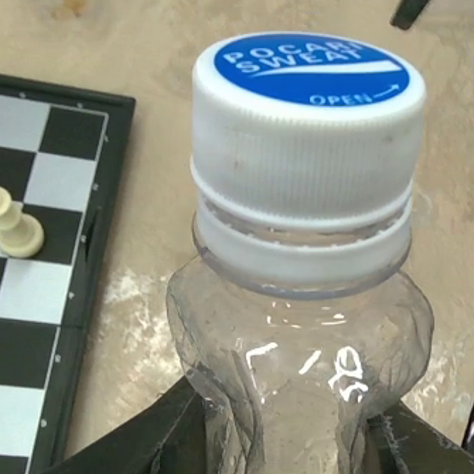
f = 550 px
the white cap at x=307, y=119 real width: 2.8 cm.
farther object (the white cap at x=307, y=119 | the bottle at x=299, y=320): The bottle.
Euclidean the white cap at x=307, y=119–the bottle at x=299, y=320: 3.1 cm.
